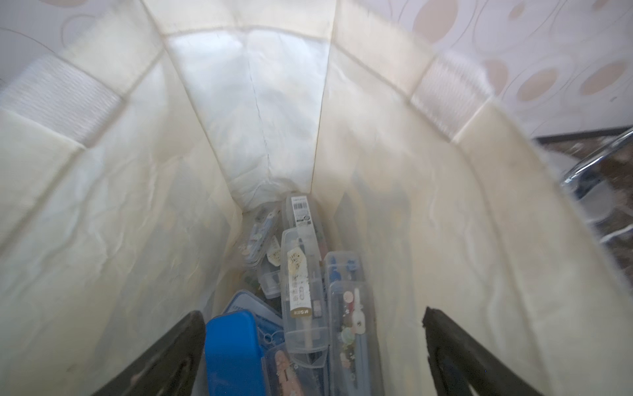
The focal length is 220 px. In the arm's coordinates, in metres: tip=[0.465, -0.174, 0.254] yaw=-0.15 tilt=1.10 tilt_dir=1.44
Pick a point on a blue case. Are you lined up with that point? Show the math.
Blue case: at (234, 353)
Where the gripper would land if it went straight down: (322, 350)
Error right in the image ≈ -0.082 m
Error up in the image ≈ -0.002 m
Image right, in the arm's axes = (cos(yaw), sin(yaw)) = (cos(-0.15), sin(-0.15)) = (0.989, -0.149)
Image up, in the arm's axes = (-sin(yaw), cos(yaw)) = (0.149, 0.989)
Move = error right * image right + error up * image up = -0.082 * (0.989, -0.149) + (-0.002) * (0.149, 0.989) = (-0.081, 0.010) m
Target = tip + move = (0.465, -0.174) + (-0.081, 0.010) = (0.384, -0.164) m
Length of the move = sqrt((-0.081)^2 + 0.010^2) = 0.082 m
Lined up (within 0.02 m)? 0.082 >= 0.02, so no
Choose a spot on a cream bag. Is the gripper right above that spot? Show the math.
Cream bag: at (207, 106)
Where the gripper would land if it went straight down: (322, 350)
Error right in the image ≈ -0.099 m
Error up in the image ≈ 0.173 m
Image right, in the arm's axes = (cos(yaw), sin(yaw)) = (cos(-0.15), sin(-0.15)) = (0.989, -0.149)
Image up, in the arm's axes = (-sin(yaw), cos(yaw)) = (0.149, 0.989)
Move = error right * image right + error up * image up = -0.099 * (0.989, -0.149) + 0.173 * (0.149, 0.989) = (-0.072, 0.186) m
Target = tip + move = (0.465, -0.174) + (-0.072, 0.186) = (0.393, 0.012) m
Length of the move = sqrt((-0.072)^2 + 0.186^2) = 0.199 m
Lined up (within 0.02 m)? 0.199 >= 0.02, so no
